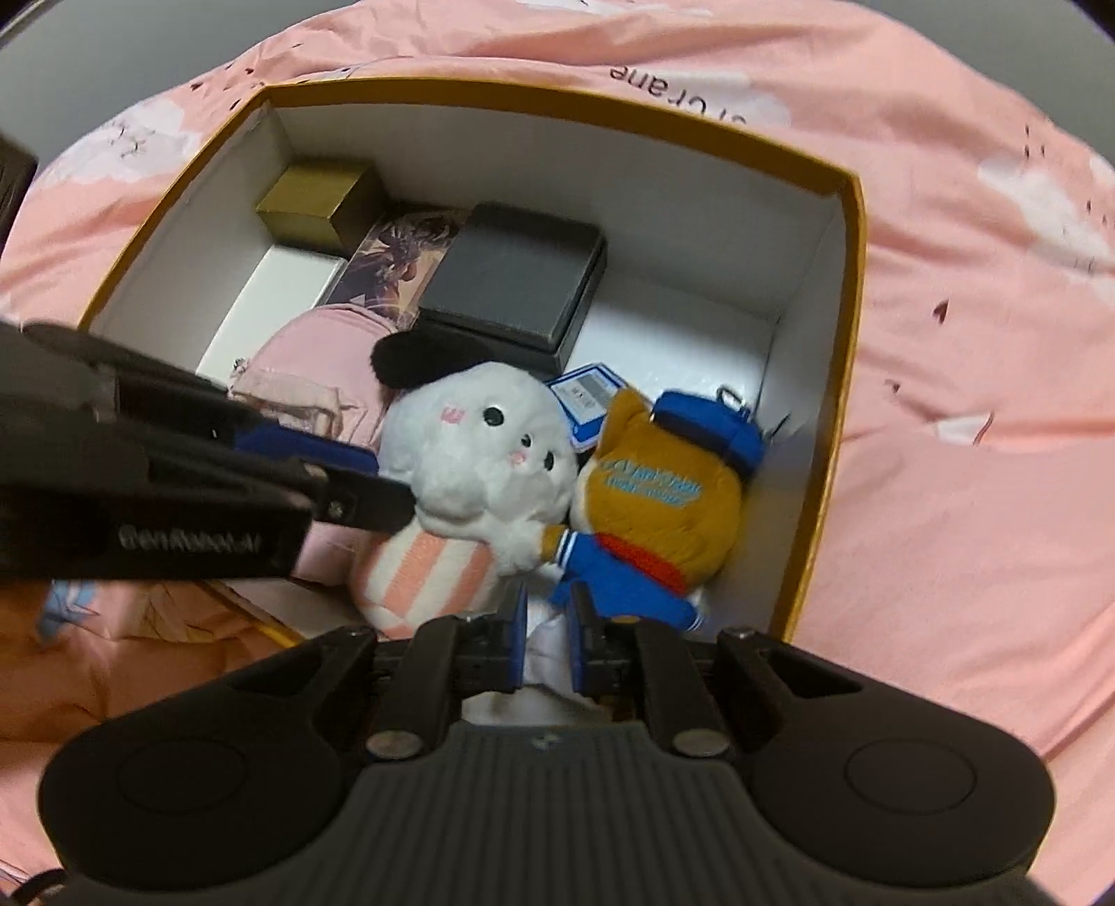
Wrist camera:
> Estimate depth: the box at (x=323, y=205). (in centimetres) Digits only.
23.3
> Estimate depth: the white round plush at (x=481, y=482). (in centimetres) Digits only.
17.0
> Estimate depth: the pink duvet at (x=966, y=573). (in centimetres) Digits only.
14.7
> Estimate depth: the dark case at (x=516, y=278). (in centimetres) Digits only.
23.5
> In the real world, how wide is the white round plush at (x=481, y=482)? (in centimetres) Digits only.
7.3
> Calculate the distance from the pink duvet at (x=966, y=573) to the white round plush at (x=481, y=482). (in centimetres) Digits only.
18.4
